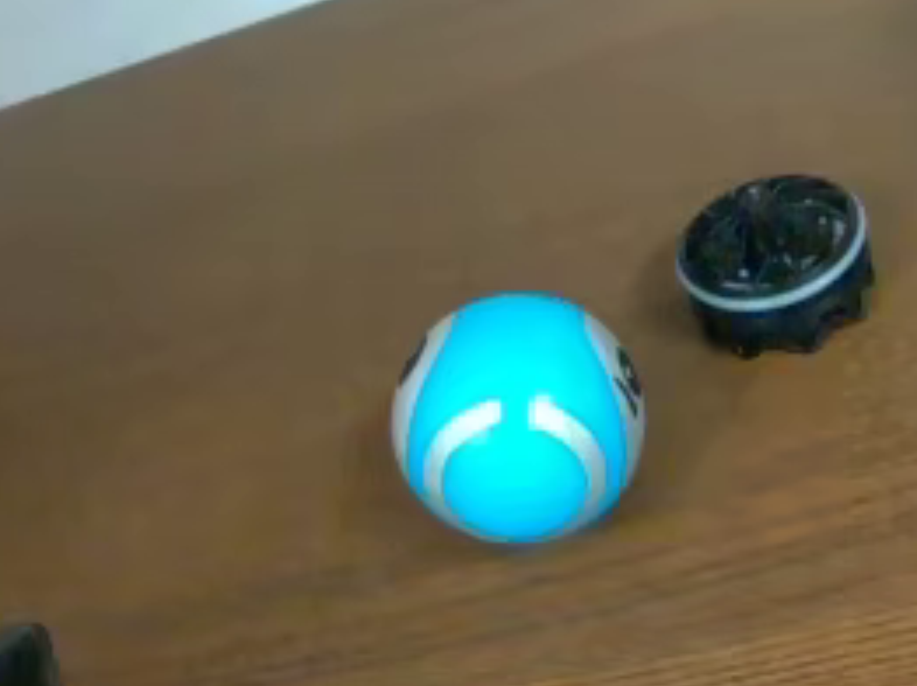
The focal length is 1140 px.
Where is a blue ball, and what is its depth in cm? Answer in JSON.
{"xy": [519, 418], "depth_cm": 25.0}
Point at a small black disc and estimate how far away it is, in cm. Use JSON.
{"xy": [775, 260], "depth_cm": 30.4}
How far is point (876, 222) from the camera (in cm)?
33.4
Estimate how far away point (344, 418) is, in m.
0.346
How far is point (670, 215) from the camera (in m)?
0.369
